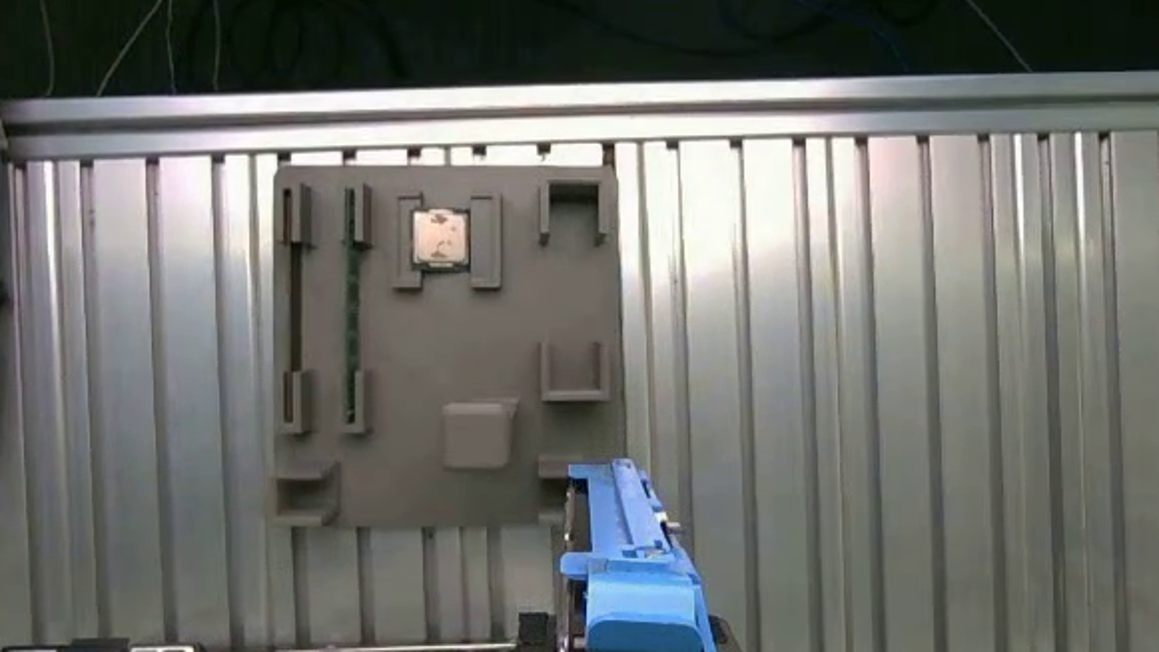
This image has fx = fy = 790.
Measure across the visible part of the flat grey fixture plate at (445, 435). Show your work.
Physical span ~ 21.6 cm
Opposite edges: (449, 168), (449, 525)
Span in pixels = 525 - 168 = 357 px
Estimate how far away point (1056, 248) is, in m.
0.502
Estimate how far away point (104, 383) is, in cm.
47.9
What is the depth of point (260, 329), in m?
0.482
